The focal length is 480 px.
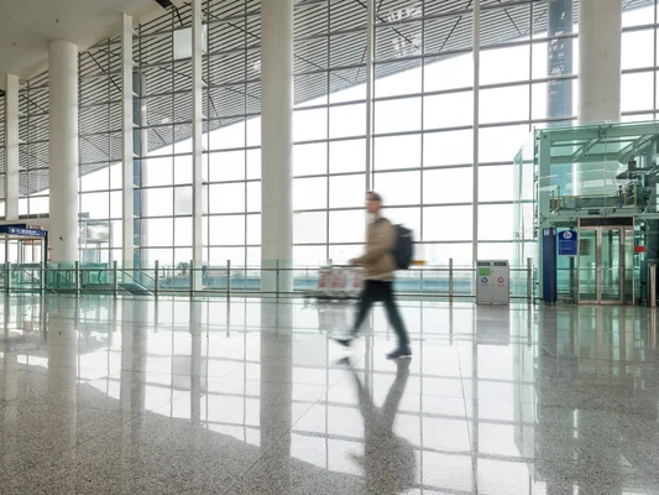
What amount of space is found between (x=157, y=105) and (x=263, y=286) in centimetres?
1509

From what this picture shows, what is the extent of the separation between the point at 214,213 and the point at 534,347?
21087 millimetres

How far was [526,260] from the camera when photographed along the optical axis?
563 inches

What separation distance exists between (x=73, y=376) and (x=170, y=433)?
1965 mm

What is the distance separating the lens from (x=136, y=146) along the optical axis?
25505mm

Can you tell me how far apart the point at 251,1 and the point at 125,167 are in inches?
405

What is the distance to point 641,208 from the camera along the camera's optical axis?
12.5 metres

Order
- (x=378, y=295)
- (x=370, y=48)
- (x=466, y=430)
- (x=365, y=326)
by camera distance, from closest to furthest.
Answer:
(x=466, y=430) → (x=378, y=295) → (x=365, y=326) → (x=370, y=48)

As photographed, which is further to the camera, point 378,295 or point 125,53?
point 125,53

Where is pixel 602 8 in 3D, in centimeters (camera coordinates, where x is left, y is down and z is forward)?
(-828, -725, 1471)

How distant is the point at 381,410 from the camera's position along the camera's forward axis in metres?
3.30

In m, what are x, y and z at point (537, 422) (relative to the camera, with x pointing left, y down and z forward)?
(-1.31, 1.10, 3.05)

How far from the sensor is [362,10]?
2327 centimetres

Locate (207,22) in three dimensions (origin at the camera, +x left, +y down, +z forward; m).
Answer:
(6.24, -11.42, 24.30)

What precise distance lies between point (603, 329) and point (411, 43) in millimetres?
18424

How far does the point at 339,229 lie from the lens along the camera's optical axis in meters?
22.7

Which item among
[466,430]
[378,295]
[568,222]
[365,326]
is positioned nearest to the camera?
[466,430]

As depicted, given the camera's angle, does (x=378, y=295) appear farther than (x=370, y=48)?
No

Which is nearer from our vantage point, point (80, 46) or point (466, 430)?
point (466, 430)

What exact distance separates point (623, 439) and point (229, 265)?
47.6 feet

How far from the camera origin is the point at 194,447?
2588 millimetres

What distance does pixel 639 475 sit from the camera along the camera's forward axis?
2.28 metres

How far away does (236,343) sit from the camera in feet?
20.1
